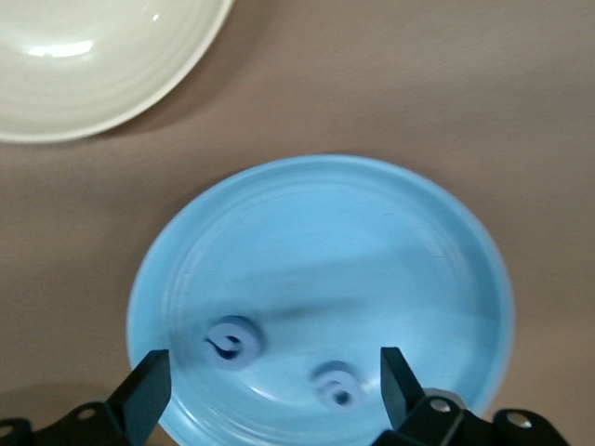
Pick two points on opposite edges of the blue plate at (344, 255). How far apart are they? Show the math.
Real span ~ 19.3 cm
Opposite edges: (131, 300), (511, 300)
Span in pixels = 511 - 131 = 380 px
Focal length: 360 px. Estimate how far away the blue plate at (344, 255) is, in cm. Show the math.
Distance from the camera = focal length * real span / span in pixels = 360 * 19.3 / 380 = 18.3 cm
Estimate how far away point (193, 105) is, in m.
0.181
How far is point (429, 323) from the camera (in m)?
0.208
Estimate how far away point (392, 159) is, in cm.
19.0
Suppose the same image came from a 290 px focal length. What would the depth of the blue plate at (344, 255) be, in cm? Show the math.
Distance from the camera = focal length * real span / span in pixels = 290 * 19.3 / 380 = 14.7 cm
